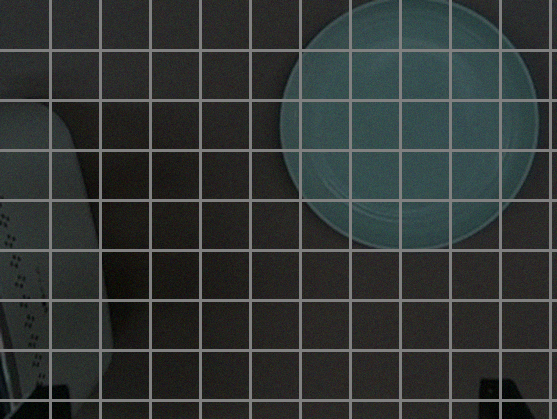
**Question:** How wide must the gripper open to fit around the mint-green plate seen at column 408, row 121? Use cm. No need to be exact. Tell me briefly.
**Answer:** It measures about 20 centimetres.

